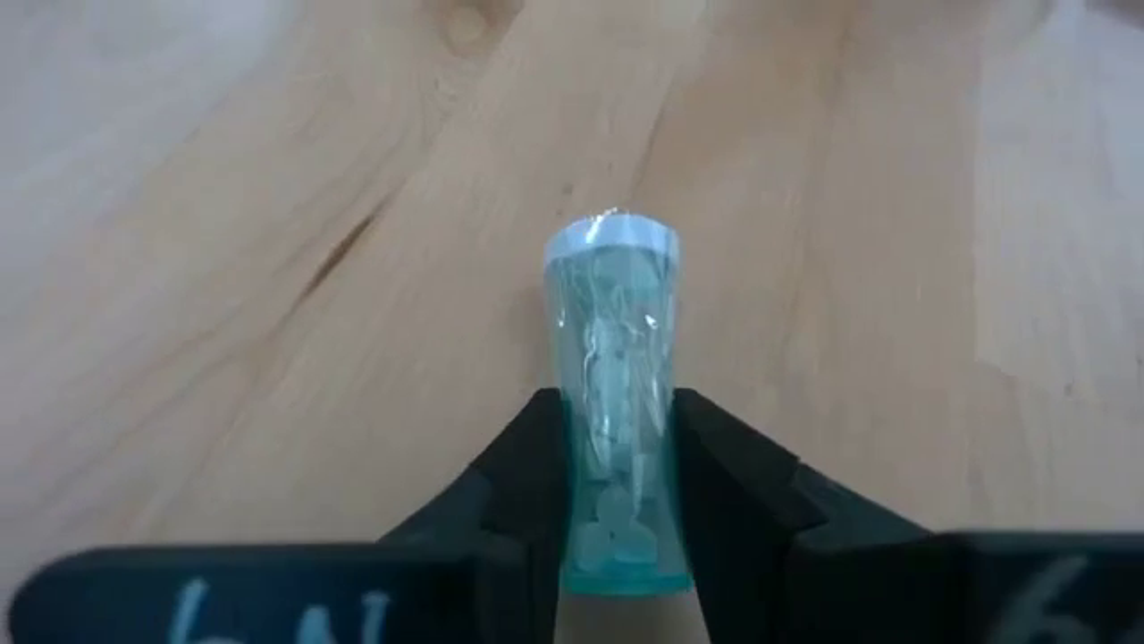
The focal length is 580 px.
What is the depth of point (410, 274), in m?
0.125
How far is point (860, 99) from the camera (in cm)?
17.9
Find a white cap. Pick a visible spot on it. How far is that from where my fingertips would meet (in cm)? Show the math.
Where the fingertips would meet: at (629, 415), depth ≈ 10.9 cm
White cap: at (614, 229), depth ≈ 10.6 cm
Forward = object depth − fingertip depth = 10.6 − 10.9 = -0.3 cm
Right of the fingertips ≈ -0.3 cm
Down from the fingertips ≈ -3.4 cm
Total distance = √(forward² + right² + down²) = √((-0.3)² + (-0.3)² + (-3.4)²) = 3.4 cm
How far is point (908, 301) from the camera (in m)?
0.147
